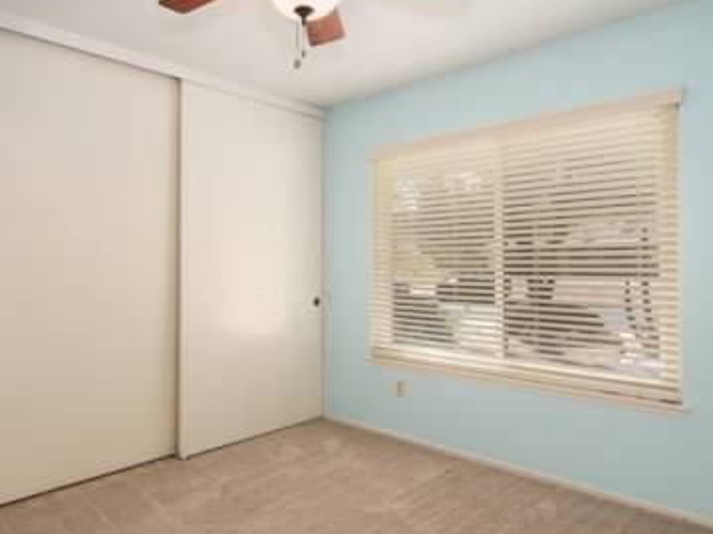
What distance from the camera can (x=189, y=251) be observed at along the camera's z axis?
3.54 metres

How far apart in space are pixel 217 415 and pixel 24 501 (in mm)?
1259

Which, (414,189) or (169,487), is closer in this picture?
(169,487)

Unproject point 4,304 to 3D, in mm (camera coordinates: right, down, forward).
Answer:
(-1890, 208, 2729)

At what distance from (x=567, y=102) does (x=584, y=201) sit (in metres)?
0.58

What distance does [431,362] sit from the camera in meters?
3.78

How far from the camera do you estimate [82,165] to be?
9.99 ft

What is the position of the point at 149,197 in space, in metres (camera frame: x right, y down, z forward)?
(-1.35, -0.44, 3.39)

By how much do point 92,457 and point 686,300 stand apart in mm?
3364

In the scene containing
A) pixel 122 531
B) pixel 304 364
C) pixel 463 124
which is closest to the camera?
pixel 122 531

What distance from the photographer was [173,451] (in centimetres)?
349

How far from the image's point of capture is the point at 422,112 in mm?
3874

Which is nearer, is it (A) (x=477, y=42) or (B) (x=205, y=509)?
(B) (x=205, y=509)

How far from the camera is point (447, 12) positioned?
9.34 feet

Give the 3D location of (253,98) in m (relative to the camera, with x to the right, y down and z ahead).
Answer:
(-0.79, -1.23, 3.98)

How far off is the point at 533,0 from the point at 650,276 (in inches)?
59.5

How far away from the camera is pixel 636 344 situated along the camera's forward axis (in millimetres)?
2955

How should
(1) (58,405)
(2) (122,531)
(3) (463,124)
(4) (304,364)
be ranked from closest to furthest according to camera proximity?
(2) (122,531)
(1) (58,405)
(3) (463,124)
(4) (304,364)

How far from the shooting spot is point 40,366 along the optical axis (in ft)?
9.38

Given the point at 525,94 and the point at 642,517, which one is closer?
the point at 642,517

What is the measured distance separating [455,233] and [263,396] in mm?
1844

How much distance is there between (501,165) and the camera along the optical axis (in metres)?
3.46

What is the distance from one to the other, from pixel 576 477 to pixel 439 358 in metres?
1.09
